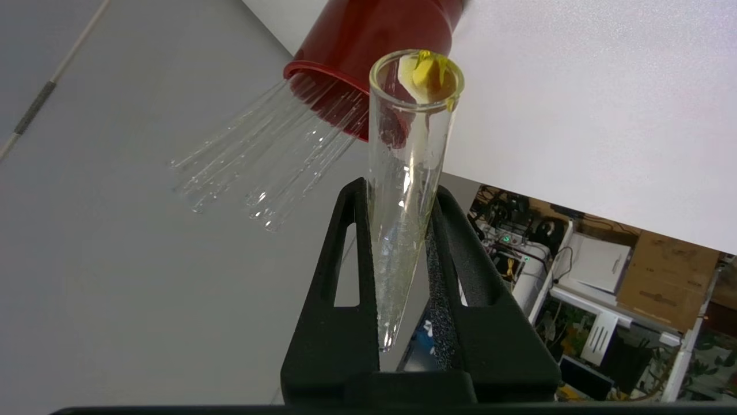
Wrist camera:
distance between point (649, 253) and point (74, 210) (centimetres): 256.7
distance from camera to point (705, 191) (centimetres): 27.7
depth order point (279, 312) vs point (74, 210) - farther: point (279, 312)
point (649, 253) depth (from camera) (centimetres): 207.2
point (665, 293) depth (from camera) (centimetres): 198.3
